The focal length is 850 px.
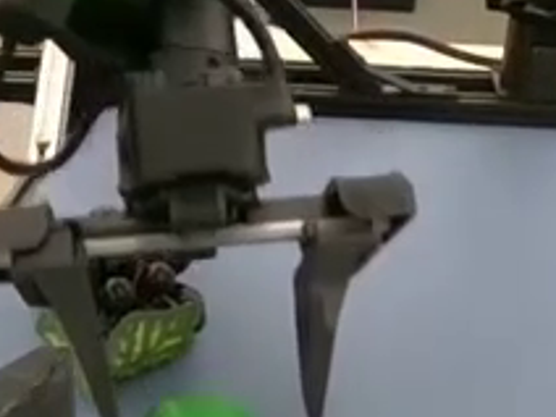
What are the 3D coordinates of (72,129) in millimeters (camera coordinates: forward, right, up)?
(650, -158, 60)

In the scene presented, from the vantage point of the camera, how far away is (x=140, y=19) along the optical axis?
34.5 cm

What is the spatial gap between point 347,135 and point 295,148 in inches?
1.92

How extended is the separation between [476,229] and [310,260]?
0.727 feet

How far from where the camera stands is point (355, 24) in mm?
3324

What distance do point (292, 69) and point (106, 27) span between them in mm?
377

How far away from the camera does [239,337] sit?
1.456 ft

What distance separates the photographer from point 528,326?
456 millimetres

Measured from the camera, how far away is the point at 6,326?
1.450 feet

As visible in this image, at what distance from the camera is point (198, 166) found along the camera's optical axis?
306 mm

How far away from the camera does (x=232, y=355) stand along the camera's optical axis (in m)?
0.431

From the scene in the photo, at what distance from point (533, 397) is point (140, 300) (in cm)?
19.7

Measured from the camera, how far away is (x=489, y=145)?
644 millimetres

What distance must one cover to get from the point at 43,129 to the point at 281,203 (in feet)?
1.027

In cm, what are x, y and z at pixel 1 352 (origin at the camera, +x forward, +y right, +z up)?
(42.6, -14.1, -7.3)

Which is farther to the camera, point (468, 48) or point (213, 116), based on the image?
point (468, 48)

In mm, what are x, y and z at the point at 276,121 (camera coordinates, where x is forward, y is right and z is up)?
(304, -1, 31)

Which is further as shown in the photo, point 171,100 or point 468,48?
point 468,48

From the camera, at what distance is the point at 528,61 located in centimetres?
66.6

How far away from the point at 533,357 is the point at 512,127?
28.1cm
